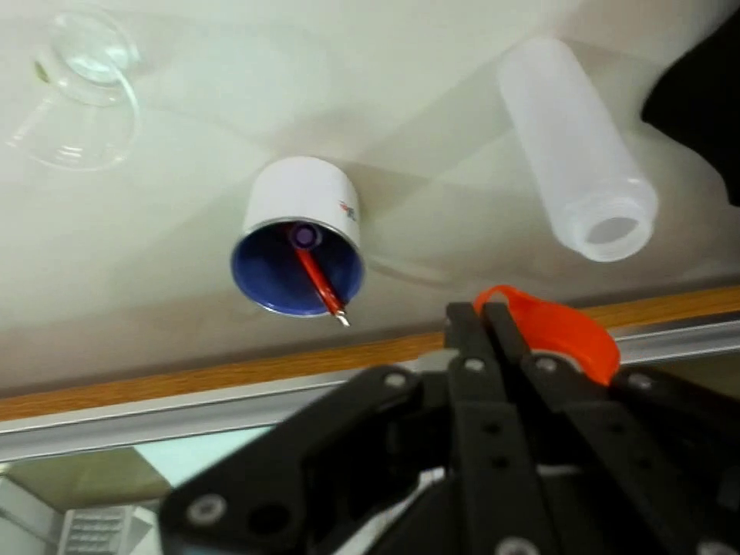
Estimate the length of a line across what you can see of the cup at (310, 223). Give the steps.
Real size ≈ 11.9 cm
Opposite edges: (282, 314), (330, 164)
Size in pixels = √((330 − 282)² + (314 − 164)²) = 157 px
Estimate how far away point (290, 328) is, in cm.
56.7
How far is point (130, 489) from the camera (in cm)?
56.5
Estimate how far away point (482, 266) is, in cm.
51.8
